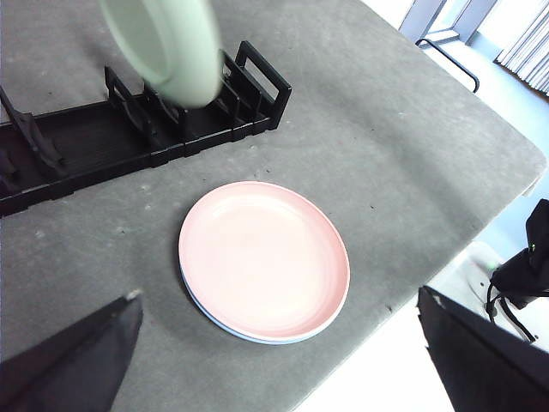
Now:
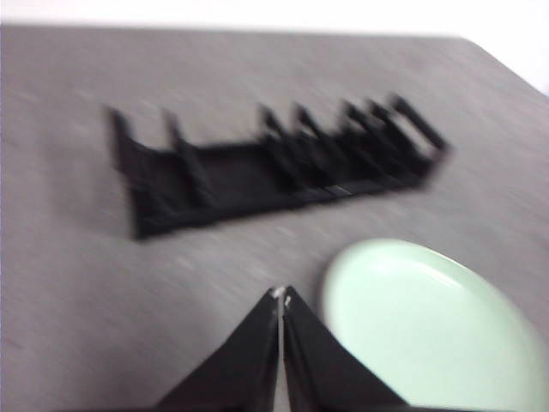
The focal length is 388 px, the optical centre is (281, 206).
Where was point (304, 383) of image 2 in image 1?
on the gripper
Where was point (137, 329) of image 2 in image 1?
[2, 303]
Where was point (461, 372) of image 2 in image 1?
[302, 278]
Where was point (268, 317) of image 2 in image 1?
on the gripper
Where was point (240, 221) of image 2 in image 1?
[96, 184]
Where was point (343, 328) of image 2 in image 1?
[202, 264]
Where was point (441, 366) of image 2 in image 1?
[286, 277]
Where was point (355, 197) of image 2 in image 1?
[212, 145]
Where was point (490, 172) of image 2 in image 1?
[335, 105]
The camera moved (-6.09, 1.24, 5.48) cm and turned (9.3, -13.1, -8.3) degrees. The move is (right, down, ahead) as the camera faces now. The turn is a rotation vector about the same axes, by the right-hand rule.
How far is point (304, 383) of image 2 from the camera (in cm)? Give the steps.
Match in image 1: it moves with the camera, so can't triangulate
Depth ≈ 8.0 cm
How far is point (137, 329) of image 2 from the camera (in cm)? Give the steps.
Match in image 1: (2, 303)
Lens distortion: small
With the camera's turn undone = (2, 303) rotated by (-9.3, 13.1, 8.3) degrees = (97, 323)
Parallax in x = 97 - 137 = -40 px
Pixels from centre = 97 - 281 = -184 px
Depth = (focal length · move right - pixels from centre · move ahead) / parallax = (388 · (-6.09) - (-184) · 5.48) / (-40) = (-2362.92 - (-1008.32)) / (-40) = -1354.6 / (-40) = 33.9 cm
